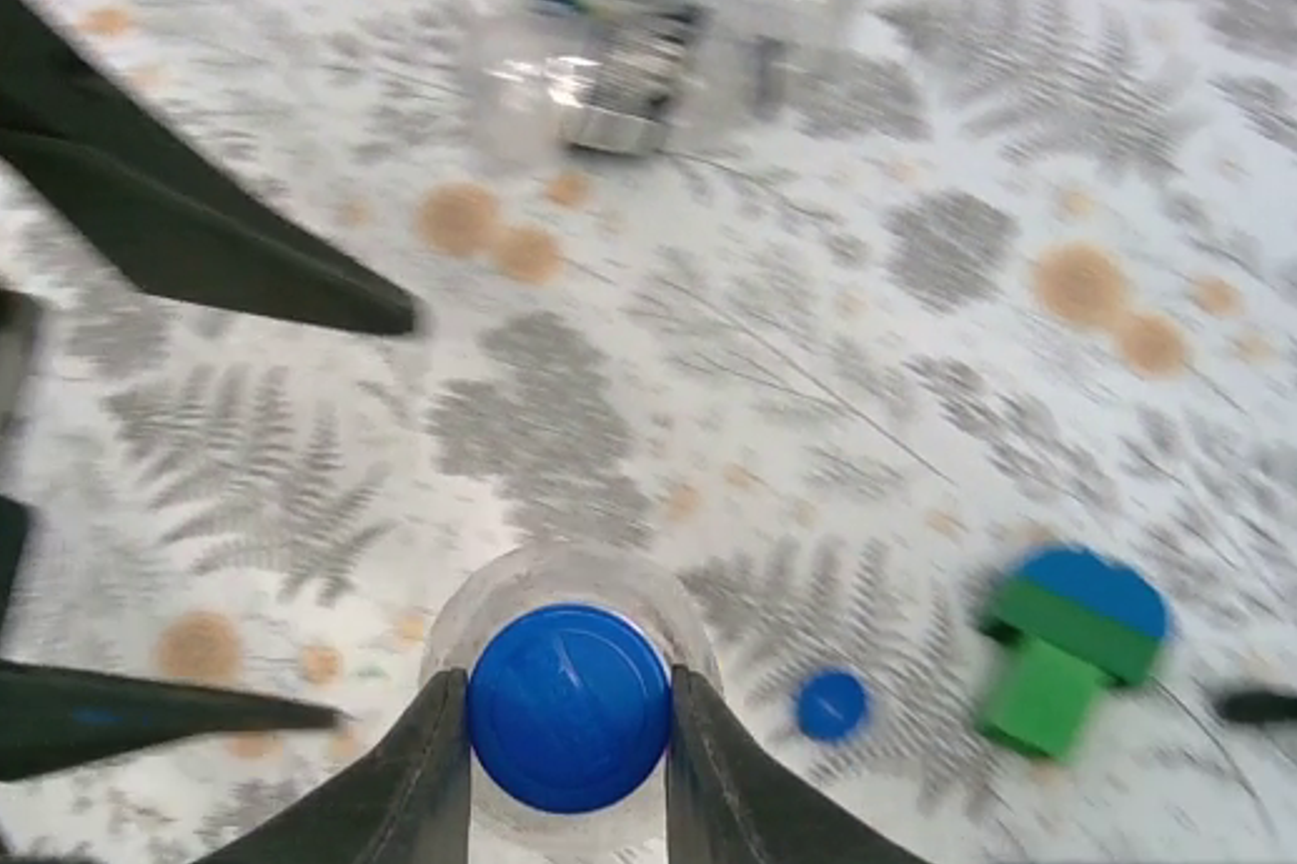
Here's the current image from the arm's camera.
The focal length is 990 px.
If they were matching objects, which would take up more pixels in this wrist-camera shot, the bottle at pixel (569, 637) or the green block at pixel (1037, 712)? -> the bottle
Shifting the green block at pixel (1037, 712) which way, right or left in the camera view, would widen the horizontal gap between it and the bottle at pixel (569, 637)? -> right
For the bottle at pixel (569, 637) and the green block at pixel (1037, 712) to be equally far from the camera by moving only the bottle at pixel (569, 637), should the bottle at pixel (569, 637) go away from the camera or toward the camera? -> away from the camera
